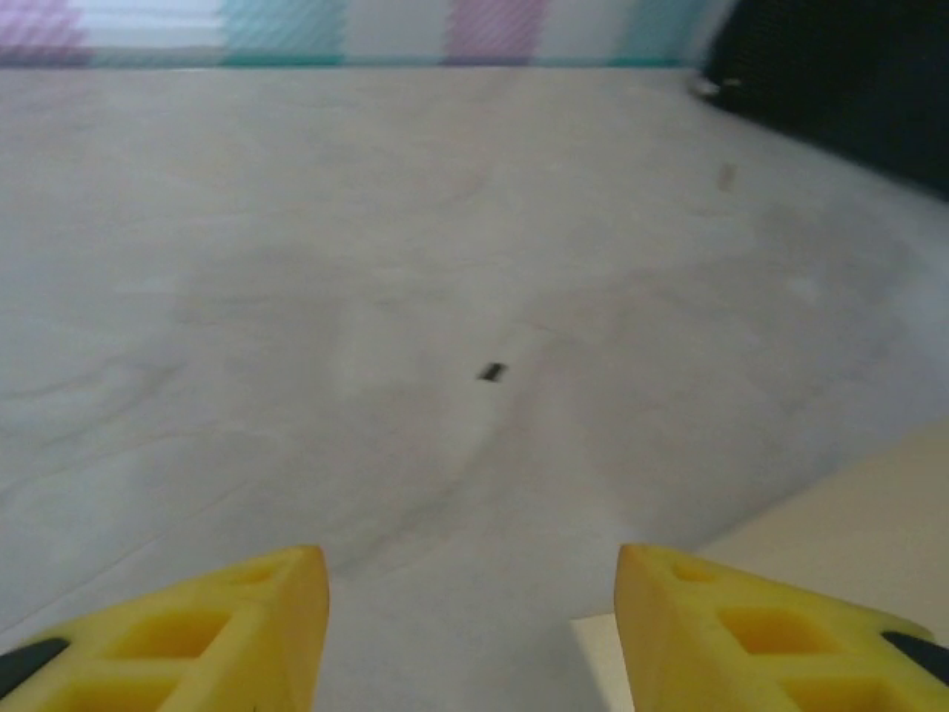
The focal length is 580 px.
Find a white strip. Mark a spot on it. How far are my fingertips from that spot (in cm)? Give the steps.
Where the fingertips would meet: pixel (471, 578), depth: about 9.3 cm
White strip: pixel (407, 28), depth: about 45.9 cm
Forward = object depth - fingertip depth = 45.9 - 9.3 = 36.6 cm
Right of the fingertips: about -4.8 cm
Down from the fingertips: about -29.6 cm
Distance = sqrt(forward^2 + right^2 + down^2) = sqrt(36.6^2 + (-4.8)^2 + (-29.6)^2) = 47.3 cm
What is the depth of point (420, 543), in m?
0.252
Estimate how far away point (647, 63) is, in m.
0.563
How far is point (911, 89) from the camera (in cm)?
46.0
